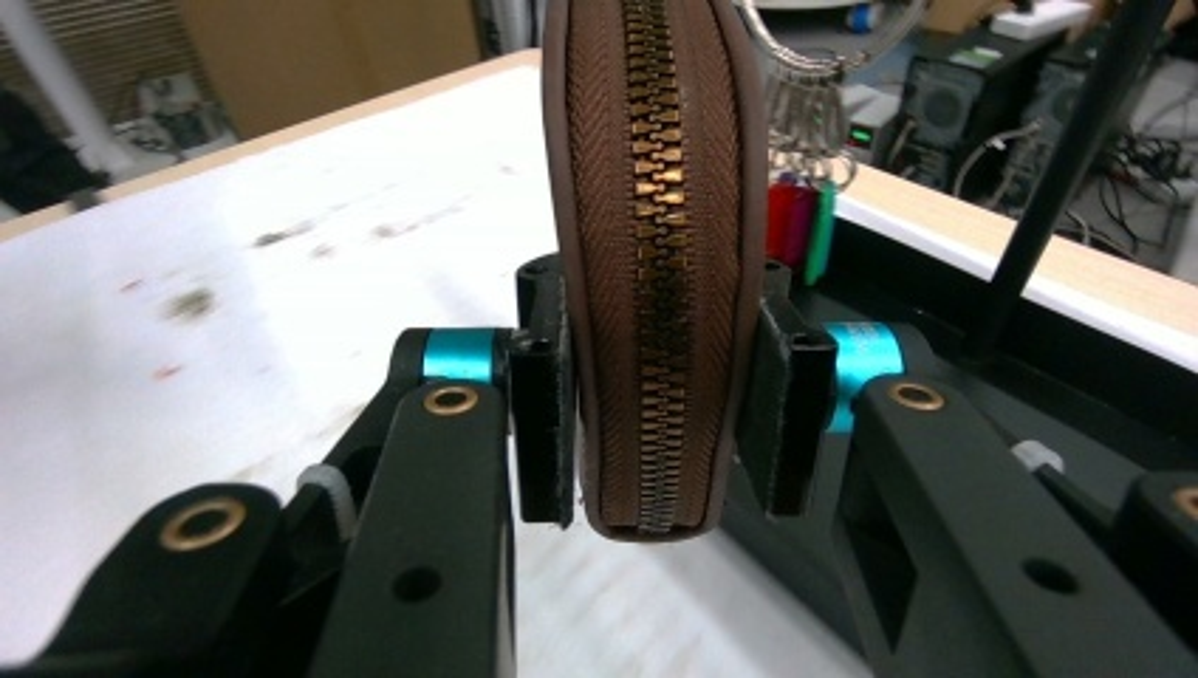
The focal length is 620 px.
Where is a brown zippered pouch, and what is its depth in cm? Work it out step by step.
Pixel: (654, 120)
Opposite edges: (566, 269), (761, 269)
Apparent size = 761 - 566 = 195 px
True size ≈ 2.8 cm
Distance from the camera = focal length · true size / apparent size = 620 · 2.8 / 195 = 8.9 cm
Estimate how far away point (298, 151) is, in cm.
47.8
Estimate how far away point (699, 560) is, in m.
0.208
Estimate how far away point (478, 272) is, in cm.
34.0
